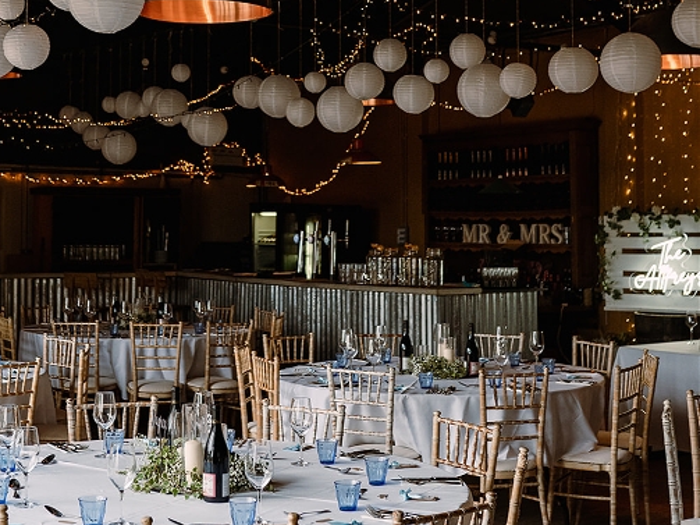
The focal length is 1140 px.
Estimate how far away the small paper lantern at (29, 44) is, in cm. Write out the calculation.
Edge pixels: (2, 47), (50, 47)
Physical size ≈ 27.7 cm
Size in the image = 50 − 2 = 48 px
Depth = focal length × physical size ÷ size in the image = 1140 × 27.7 ÷ 48 = 657.9 cm
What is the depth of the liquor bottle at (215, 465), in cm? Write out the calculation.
Edge pixels: (216, 420), (215, 501)
Physical size ≈ 28.7 cm
Size in the image = √((216 − 215)² + (501 − 420)²) = 81 px
Depth = focal length × physical size ÷ size in the image = 1140 × 28.7 ÷ 81 = 403.9 cm
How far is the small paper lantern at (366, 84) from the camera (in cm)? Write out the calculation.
Edge pixels: (344, 81), (384, 81)
Physical size ≈ 31.7 cm
Size in the image = 384 − 344 = 40 px
Depth = focal length × physical size ÷ size in the image = 1140 × 31.7 ÷ 40 = 903.5 cm
